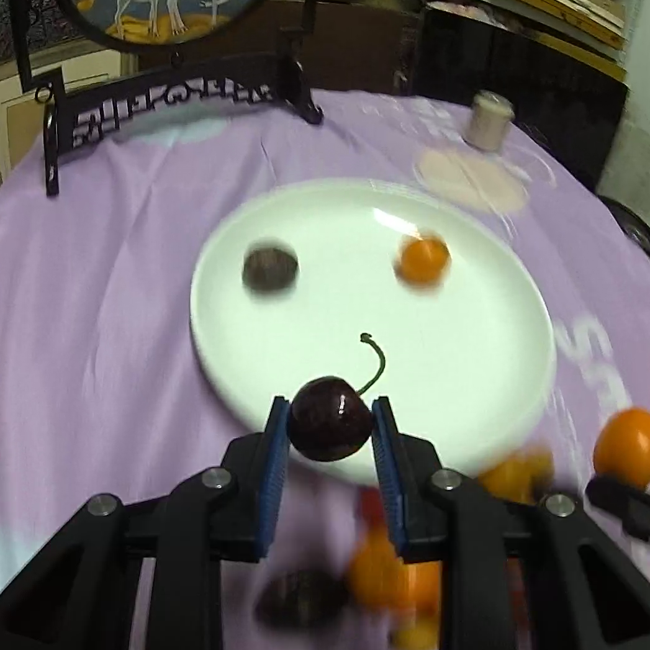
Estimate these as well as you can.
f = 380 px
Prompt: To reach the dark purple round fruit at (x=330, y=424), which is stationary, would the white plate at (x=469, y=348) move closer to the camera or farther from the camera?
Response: closer

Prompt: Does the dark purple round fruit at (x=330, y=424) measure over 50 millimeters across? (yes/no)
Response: no

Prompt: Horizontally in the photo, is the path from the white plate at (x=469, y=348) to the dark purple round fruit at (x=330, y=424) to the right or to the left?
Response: left

